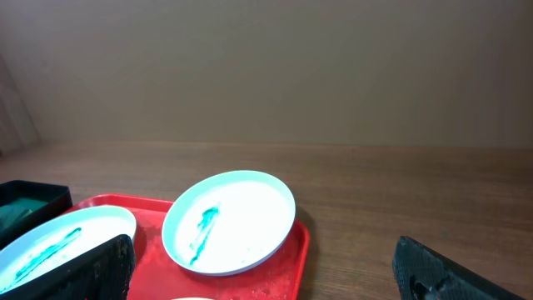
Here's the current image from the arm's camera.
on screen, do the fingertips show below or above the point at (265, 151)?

below

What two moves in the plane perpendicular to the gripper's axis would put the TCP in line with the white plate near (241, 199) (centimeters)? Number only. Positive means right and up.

-3.6, -17.1

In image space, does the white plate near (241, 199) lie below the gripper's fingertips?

no

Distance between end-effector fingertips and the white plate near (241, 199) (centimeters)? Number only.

32.3

